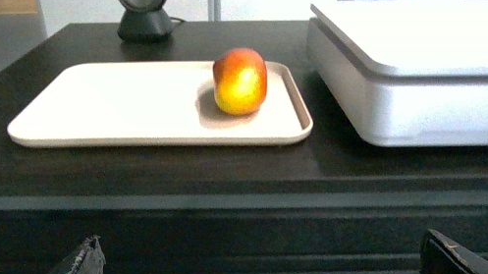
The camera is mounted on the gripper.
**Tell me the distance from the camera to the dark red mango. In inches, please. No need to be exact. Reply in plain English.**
I'd say 16 inches.

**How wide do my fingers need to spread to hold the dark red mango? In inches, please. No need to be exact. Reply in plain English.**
roughly 2 inches

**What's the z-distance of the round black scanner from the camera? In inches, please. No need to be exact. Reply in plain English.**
27 inches, roughly.

